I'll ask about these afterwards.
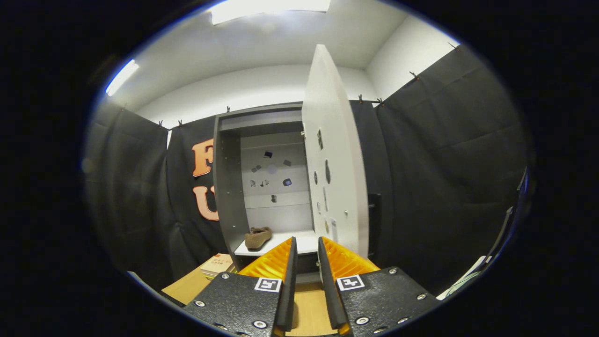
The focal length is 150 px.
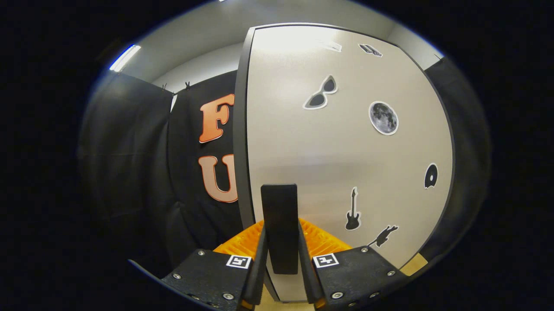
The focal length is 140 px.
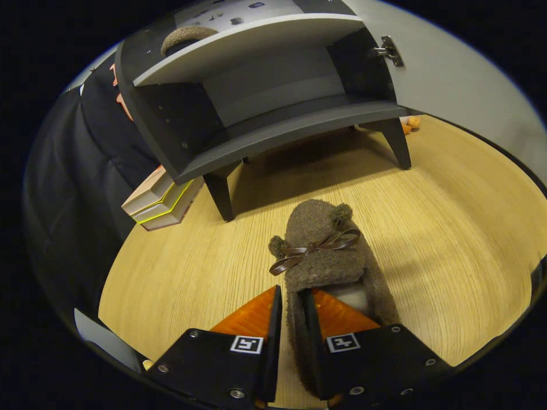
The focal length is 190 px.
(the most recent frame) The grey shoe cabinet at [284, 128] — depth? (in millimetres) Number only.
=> 210
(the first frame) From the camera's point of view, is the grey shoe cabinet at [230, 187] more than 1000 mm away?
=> No
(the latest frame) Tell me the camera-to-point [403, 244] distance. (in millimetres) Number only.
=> 157
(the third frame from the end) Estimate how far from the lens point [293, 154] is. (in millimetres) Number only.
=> 803
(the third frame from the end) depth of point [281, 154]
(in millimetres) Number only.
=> 796
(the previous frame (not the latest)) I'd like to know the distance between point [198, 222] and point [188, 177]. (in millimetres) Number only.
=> 347
